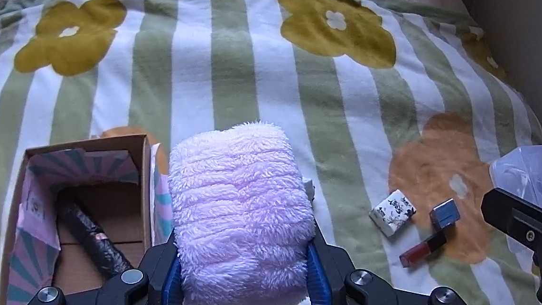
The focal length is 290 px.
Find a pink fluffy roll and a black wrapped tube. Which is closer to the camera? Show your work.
Pink fluffy roll: at (240, 214), depth ≈ 9.6 cm
Black wrapped tube: at (92, 235), depth ≈ 30.8 cm
Depths: 9.6 < 30.8
Closer: pink fluffy roll
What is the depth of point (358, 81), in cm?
46.2
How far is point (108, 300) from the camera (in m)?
0.06
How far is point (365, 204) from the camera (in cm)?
39.5
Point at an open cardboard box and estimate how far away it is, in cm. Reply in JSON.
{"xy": [23, 219], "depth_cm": 24.8}
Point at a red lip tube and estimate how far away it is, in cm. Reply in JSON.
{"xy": [423, 248], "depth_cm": 34.5}
